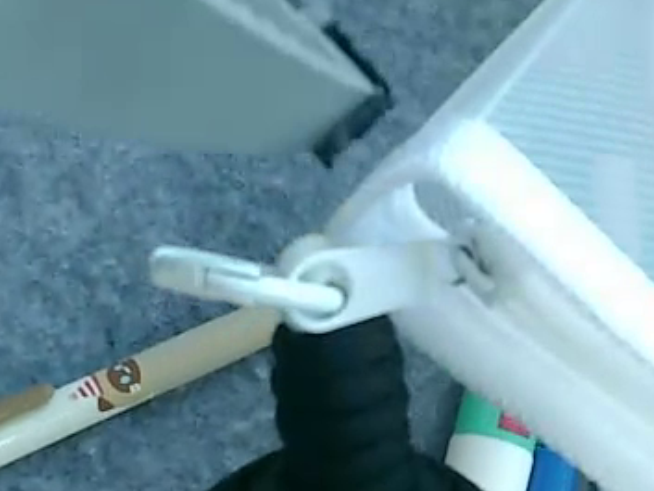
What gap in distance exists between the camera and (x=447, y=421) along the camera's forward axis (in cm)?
20.0

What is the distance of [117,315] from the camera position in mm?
204

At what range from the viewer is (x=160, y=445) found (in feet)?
0.632

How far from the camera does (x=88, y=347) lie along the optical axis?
0.200 meters

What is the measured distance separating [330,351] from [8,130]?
0.141 metres

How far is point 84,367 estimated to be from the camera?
0.651ft

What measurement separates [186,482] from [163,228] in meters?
0.063

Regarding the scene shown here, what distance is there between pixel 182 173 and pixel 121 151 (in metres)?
0.016

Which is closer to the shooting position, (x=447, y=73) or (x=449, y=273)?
(x=449, y=273)

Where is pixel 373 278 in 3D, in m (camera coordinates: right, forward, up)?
(0.006, 0.109, -0.004)

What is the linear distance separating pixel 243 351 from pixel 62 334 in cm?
4.3

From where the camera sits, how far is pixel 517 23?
0.805 ft

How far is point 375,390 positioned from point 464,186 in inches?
1.16

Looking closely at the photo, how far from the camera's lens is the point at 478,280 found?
0.112m

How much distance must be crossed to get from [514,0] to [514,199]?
16.1cm

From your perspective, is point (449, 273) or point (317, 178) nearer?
point (449, 273)

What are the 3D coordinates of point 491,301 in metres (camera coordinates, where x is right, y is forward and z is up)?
(0.022, 0.112, -0.007)

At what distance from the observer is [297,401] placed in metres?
0.112

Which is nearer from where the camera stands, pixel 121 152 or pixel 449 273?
pixel 449 273

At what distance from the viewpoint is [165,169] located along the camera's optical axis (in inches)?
8.61

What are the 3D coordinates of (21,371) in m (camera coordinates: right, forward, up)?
(-0.070, 0.197, -0.029)
